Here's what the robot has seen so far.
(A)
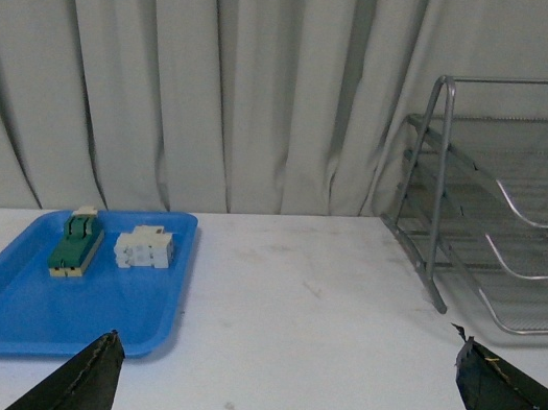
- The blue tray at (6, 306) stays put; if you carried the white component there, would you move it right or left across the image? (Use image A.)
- Left.
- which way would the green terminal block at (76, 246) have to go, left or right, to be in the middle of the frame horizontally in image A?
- Right.
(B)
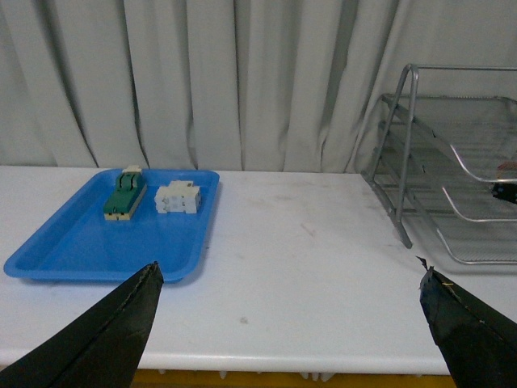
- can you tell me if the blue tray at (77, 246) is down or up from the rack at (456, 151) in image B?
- Down.
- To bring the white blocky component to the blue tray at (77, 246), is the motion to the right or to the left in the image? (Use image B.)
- Left.
